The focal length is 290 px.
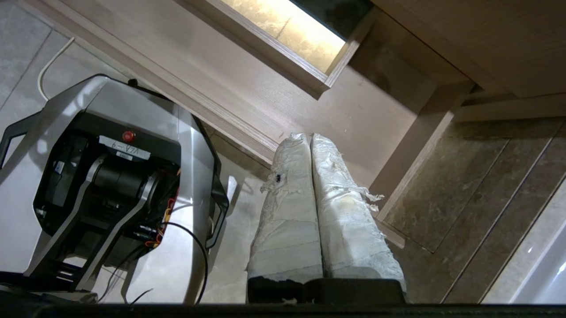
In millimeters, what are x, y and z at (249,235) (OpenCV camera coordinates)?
(-126, 258, 971)

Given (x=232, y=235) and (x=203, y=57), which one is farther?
(x=232, y=235)

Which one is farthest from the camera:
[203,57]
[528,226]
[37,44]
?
[37,44]

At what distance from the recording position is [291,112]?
2.264ft

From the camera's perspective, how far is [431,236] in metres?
0.615

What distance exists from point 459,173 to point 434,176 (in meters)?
0.075

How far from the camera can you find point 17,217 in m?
0.661

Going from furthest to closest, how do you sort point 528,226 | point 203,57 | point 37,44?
point 37,44 > point 203,57 > point 528,226

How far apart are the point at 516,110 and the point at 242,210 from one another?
770 millimetres

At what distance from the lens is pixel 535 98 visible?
49.3 cm

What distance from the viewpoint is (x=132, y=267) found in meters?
0.707

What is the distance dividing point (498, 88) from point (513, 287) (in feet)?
1.174

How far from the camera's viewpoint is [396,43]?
644 millimetres

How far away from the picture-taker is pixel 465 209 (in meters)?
0.577

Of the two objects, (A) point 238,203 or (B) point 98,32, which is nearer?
(B) point 98,32

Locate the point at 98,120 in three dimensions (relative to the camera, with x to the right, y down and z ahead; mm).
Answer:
(-448, -93, 670)

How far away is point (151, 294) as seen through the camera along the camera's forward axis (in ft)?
2.350

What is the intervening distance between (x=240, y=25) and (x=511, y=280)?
646mm

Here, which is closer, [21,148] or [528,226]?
[528,226]

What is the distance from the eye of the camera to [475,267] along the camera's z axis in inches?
19.11

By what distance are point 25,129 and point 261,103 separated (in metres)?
0.569

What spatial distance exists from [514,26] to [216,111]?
0.488 metres

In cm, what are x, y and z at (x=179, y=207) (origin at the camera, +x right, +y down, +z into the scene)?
(-26.5, 11.9, 70.4)
